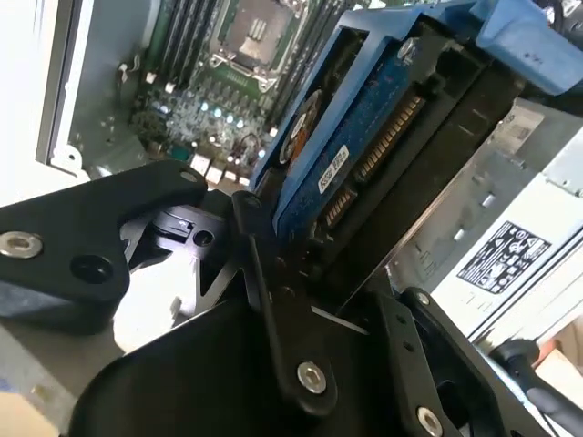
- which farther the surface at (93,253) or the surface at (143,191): The surface at (143,191).
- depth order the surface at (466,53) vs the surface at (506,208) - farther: The surface at (506,208).
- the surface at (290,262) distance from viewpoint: 90 mm.
